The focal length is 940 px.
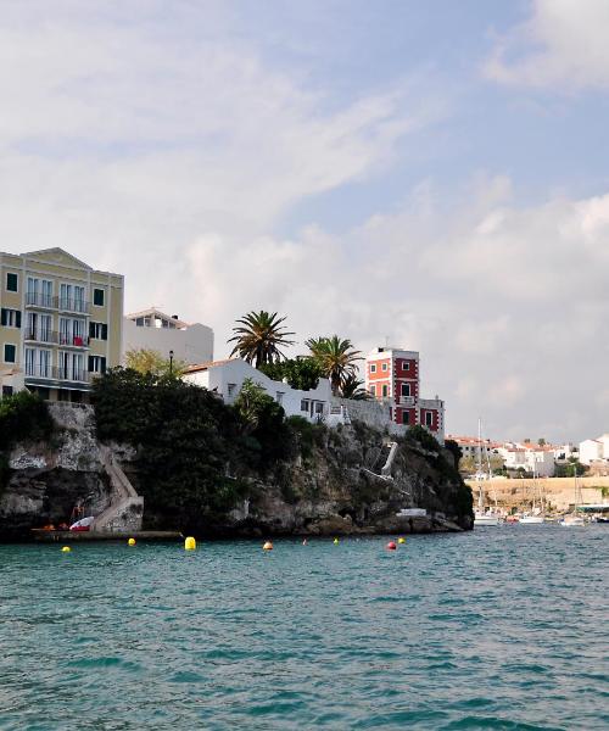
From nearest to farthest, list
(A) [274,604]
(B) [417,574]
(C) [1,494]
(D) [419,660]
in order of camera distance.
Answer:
(D) [419,660]
(A) [274,604]
(B) [417,574]
(C) [1,494]

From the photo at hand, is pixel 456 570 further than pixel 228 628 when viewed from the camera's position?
Yes

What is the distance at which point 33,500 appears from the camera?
7469 centimetres

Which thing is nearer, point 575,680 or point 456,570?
point 575,680

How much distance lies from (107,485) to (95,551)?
1639 centimetres

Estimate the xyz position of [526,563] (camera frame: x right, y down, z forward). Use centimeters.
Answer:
(1407, 1253, 5959)

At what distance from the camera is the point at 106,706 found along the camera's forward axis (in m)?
20.1

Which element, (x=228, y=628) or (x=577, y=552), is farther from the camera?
(x=577, y=552)

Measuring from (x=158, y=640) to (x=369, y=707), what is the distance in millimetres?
9600

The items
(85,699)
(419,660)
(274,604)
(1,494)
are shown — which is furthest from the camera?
(1,494)

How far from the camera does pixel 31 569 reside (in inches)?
1918

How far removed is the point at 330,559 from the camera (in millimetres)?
59125

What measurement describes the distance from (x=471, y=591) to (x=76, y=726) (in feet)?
85.9

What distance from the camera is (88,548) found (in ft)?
212

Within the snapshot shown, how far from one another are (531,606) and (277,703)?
19.0m

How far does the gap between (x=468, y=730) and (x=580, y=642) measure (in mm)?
11030

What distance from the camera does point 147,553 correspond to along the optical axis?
6025 centimetres

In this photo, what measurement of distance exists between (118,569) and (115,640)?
21609 mm

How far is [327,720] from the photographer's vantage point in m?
19.0

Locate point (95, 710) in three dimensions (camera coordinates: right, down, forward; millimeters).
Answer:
(-4382, 7244, 19750)

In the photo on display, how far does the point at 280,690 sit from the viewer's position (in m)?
21.6

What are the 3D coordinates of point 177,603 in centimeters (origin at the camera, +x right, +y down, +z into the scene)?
(-484, 906, 3581)

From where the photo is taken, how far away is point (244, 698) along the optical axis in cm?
2083
